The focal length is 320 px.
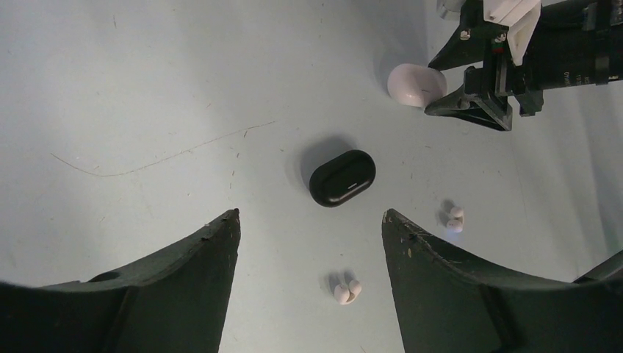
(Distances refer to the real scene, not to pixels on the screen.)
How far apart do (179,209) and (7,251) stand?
4.47 inches

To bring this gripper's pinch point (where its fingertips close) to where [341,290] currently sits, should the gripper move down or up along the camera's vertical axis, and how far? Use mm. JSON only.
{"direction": "down", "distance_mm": 87}

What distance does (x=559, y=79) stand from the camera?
0.219m

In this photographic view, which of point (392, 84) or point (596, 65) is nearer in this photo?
point (596, 65)

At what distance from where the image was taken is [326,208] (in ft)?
0.988

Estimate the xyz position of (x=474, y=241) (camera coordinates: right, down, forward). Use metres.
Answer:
(0.186, 0.075, 0.365)

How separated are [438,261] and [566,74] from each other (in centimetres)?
21.1

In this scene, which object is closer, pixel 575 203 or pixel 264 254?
pixel 264 254

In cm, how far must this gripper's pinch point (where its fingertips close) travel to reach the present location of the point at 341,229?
16.3

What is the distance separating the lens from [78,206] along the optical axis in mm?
232

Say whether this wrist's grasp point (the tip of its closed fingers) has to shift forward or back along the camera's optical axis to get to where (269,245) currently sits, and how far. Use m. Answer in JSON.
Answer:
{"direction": "forward", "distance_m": 0.134}

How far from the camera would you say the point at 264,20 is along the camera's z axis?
0.913ft

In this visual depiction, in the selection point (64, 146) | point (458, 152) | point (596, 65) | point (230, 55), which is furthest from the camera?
point (458, 152)

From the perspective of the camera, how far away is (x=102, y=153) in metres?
0.237

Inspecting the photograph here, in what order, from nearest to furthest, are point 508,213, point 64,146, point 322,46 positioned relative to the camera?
point 64,146
point 322,46
point 508,213

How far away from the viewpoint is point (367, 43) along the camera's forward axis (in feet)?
1.029

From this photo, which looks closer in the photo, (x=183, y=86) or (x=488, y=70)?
(x=488, y=70)

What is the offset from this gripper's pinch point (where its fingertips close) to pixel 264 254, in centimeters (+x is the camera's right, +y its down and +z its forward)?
(-4.2, 5.0, 13.2)

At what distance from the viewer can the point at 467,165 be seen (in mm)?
360

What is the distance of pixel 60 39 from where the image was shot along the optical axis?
0.227 m

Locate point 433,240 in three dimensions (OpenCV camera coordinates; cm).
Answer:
(3.9, 2.1, 10.3)

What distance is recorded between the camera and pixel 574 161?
42.5 cm

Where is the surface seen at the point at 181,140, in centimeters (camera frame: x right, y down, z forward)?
(-10.7, -2.9, 25.6)

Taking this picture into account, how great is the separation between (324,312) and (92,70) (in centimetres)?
28.1

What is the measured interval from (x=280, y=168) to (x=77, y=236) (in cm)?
16.3

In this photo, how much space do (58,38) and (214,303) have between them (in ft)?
0.783

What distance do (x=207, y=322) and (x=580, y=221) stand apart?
1.704ft
